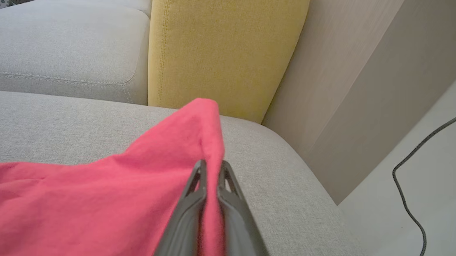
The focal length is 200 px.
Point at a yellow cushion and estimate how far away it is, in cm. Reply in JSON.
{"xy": [227, 27], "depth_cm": 38.1}
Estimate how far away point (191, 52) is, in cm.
40.2
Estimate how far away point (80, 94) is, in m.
0.45
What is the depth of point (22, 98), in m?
0.29
